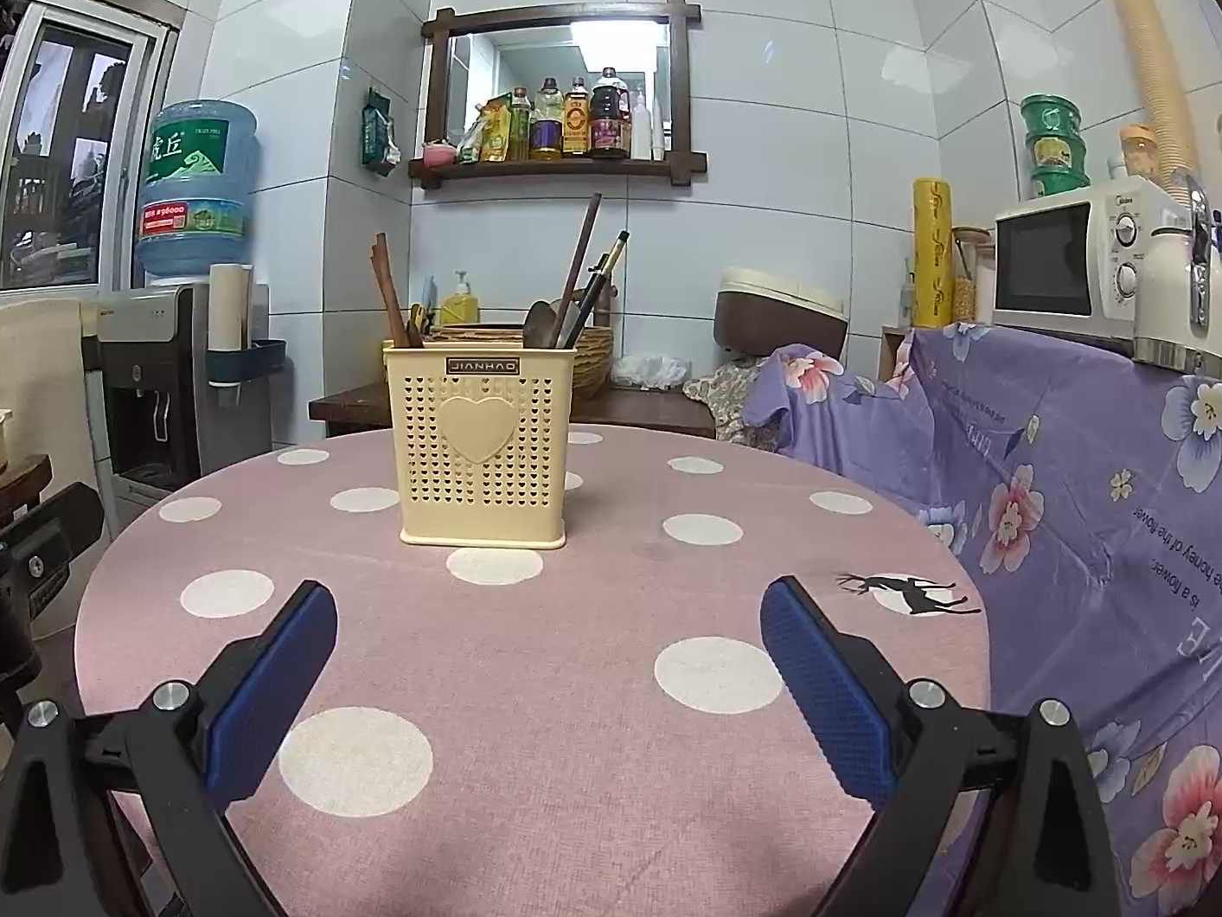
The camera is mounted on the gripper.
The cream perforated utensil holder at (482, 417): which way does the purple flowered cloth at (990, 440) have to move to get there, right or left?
Left.
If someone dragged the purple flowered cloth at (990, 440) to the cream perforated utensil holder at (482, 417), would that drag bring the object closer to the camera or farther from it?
Closer.
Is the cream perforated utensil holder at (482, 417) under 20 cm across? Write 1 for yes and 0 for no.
1
